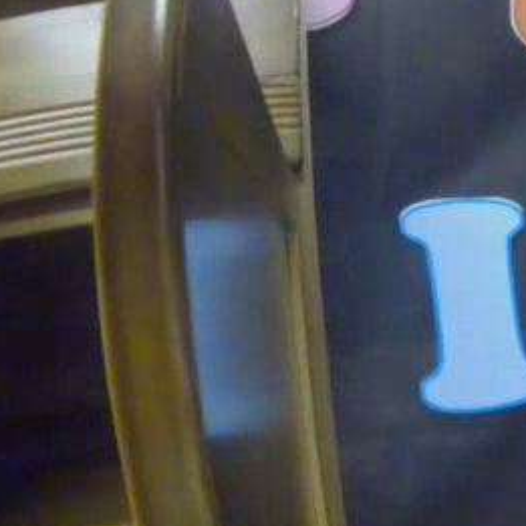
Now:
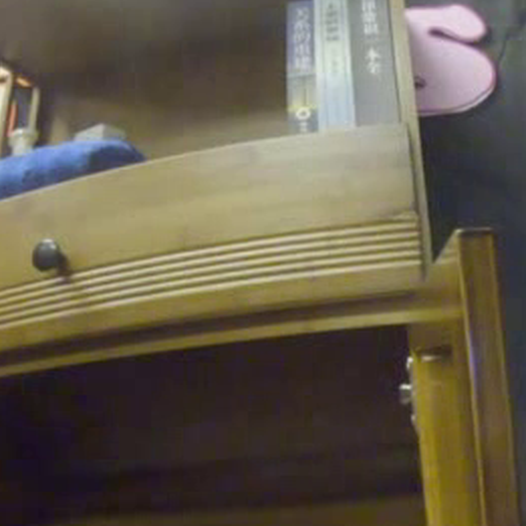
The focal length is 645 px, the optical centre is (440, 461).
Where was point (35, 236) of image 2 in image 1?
out of view
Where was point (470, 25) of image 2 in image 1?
out of view
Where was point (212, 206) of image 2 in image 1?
[45, 66]
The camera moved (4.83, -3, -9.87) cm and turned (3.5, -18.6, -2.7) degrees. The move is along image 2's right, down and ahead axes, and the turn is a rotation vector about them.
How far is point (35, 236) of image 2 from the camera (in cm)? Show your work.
In image 1: out of view, so can't triangulate
Depth: about 40.9 cm
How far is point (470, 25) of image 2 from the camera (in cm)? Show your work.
In image 1: out of view, so can't triangulate
Depth: about 71.7 cm
